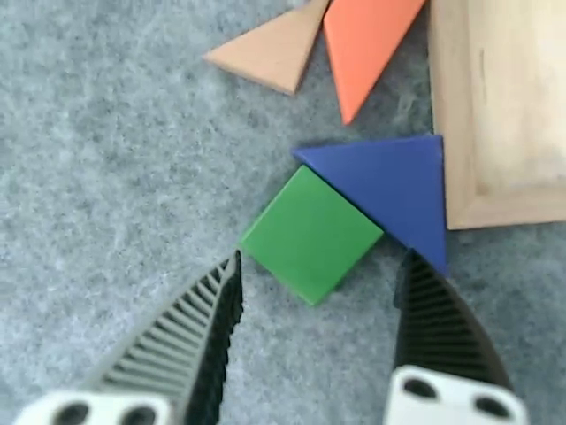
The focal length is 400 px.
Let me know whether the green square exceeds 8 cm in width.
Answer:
Nope.
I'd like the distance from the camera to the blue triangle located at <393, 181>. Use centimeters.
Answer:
13.2
